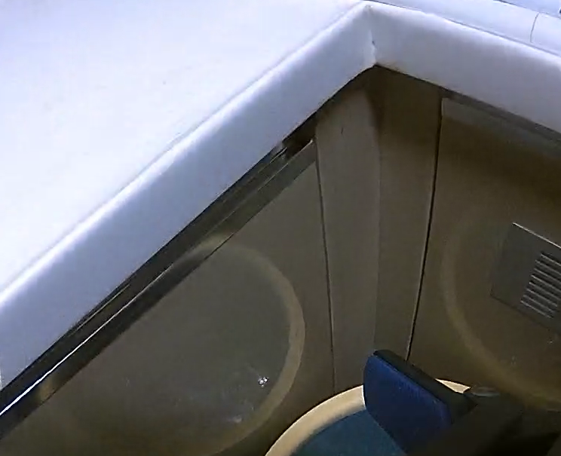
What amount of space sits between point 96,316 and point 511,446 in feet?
0.67

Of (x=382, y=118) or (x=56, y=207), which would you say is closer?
(x=56, y=207)

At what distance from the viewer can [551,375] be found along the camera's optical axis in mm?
432

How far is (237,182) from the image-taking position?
29.0 cm

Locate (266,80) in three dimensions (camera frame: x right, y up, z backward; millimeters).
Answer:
(-6, 71, -266)

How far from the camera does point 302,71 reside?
0.28 m

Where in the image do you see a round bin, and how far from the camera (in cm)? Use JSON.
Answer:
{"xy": [317, 452], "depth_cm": 50.4}

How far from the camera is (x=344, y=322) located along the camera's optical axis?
0.51 meters

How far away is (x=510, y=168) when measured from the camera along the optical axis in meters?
0.33

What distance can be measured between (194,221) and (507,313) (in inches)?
11.20

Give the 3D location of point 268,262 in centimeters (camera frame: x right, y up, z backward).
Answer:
(-0.7, -2.2, -34.9)

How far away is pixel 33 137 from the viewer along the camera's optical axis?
261 millimetres

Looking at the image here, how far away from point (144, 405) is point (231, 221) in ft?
0.40

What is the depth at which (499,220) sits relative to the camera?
370 millimetres

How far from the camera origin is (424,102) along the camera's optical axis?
1.143 feet

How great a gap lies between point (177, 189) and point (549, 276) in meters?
0.27

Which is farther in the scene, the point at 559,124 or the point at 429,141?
the point at 429,141

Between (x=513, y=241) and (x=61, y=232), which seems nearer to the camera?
(x=61, y=232)

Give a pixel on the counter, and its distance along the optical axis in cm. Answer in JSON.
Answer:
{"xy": [62, 78], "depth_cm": 29.7}
